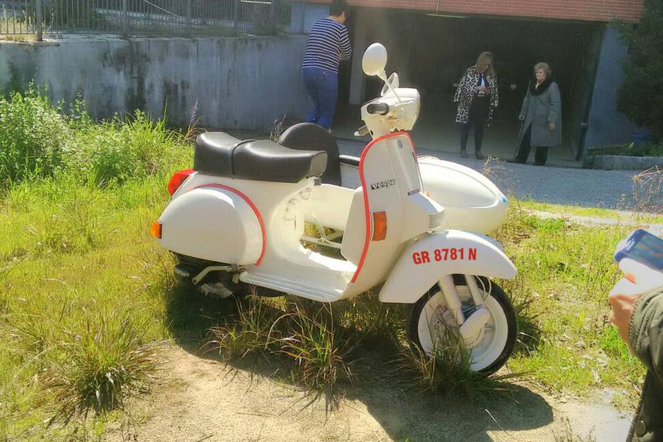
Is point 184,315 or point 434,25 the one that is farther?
point 434,25

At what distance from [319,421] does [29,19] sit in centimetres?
787

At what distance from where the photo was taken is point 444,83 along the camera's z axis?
67.7 feet

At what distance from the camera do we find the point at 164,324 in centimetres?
422

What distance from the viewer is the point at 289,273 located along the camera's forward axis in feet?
13.8

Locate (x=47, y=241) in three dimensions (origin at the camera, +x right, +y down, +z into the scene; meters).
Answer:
(-2.15, 0.15, 5.30)

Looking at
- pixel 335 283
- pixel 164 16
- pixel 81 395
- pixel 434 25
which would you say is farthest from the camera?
pixel 434 25

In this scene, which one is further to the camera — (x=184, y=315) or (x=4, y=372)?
(x=184, y=315)

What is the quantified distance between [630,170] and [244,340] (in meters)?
8.24

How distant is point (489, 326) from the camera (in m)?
3.72

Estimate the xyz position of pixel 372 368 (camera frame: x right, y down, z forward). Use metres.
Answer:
(0.23, 0.82, 3.89)

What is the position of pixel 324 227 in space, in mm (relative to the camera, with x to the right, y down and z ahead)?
(-50, 50, 5359)

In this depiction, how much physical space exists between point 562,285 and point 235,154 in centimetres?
251

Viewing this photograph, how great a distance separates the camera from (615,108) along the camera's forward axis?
1254 cm

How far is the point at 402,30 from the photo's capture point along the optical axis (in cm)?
1830

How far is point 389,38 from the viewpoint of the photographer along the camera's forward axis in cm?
1753

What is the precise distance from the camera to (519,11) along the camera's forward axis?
1300 cm

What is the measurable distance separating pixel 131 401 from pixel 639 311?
2.57 meters

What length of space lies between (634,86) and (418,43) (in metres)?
9.40

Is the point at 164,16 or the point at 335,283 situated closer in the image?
the point at 335,283

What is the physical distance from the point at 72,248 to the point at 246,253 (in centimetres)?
188

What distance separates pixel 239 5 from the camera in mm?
13367

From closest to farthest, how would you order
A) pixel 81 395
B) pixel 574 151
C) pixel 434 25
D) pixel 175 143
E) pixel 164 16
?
pixel 81 395
pixel 175 143
pixel 164 16
pixel 574 151
pixel 434 25
